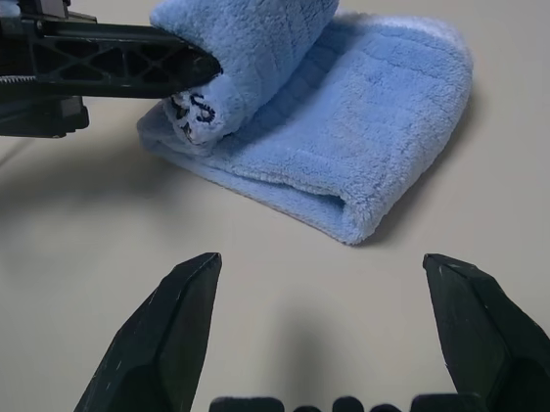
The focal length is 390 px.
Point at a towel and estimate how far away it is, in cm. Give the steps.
Location: (328, 112)
Edges: (184, 92), (446, 142)
Size in pixels = √((446 - 184)² + (142 - 92)²) = 267 px
Real size ≈ 13.3 cm
Depth = focal length × real size / size in pixels = 390 × 13.3 / 267 = 19.4 cm
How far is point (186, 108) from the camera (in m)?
0.197
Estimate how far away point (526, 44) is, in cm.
25.0
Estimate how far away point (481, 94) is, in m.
0.230
